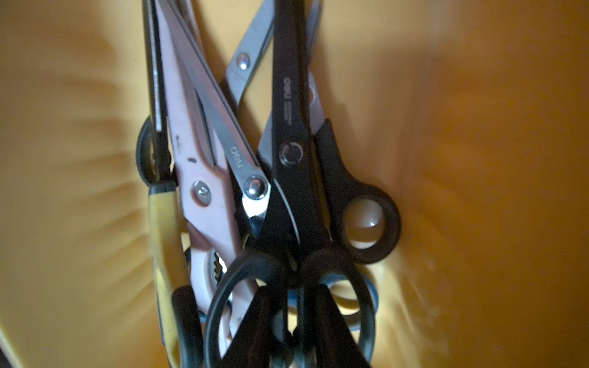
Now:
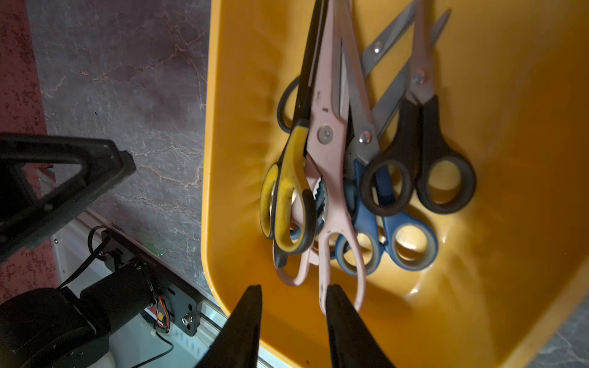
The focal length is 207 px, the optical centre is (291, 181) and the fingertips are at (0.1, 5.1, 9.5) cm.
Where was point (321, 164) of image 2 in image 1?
[208, 232]
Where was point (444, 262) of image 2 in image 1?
[388, 310]
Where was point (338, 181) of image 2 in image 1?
[234, 253]
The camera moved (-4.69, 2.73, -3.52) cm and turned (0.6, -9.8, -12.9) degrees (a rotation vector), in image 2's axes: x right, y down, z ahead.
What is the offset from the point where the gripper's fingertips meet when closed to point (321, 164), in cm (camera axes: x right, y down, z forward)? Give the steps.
In image 1: (208, 232)
Lens distortion: small
Corrected for the turn = (208, 232) rotated by (-0.6, 9.8, 12.9) degrees = (238, 216)
Shift in x = 238 − 321 = -83 px
Pixels from centre = 238 − 291 = -53 px
Depth = (focal length × move right − pixels from centre × move ahead) / shift = (207 × (-4.69) − (-53) × (-3.52)) / (-83) = (-970.83 − 186.56) / (-83) = -1157.39 / (-83) = 13.9 cm
Right of the camera = (x − centre x) × depth / focal length = (321 − 291) × 13.9 / 207 = 2.0 cm
Down from the camera = (y − centre y) × depth / focal length = (164 − 181) × 13.9 / 207 = -1.1 cm
From the fingertips = (right, down, depth) − fingertips = (2.0, -1.1, 13.9) − (0.1, 5.1, 9.5) = (1.9, -6.2, 4.4) cm
Would the fingertips close on that exact spot? no
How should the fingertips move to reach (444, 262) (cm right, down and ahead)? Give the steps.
In image 1: (388, 310)
Lens distortion: small
Corrected for the turn = (388, 310) rotated by (-0.6, 9.8, 12.9) degrees = (400, 349)
Shift in y = 349 − 262 = 87 px
Pixels from centre = 349 − 181 = 168 px
Depth = (focal length × move down − pixels from centre × move ahead) / shift = (207 × 2.73 − 168 × (-3.52)) / 87 = (565.11 − (-591.36)) / 87 = 1156.47 / 87 = 13.3 cm
Right of the camera ≈ 9.9 cm
Down from the camera ≈ 4.9 cm
From the fingertips = (right, down, depth) − fingertips = (9.9, 4.9, 13.3) − (0.1, 5.1, 9.5) = (9.8, -0.2, 3.8) cm
Would the fingertips close on that exact spot? no
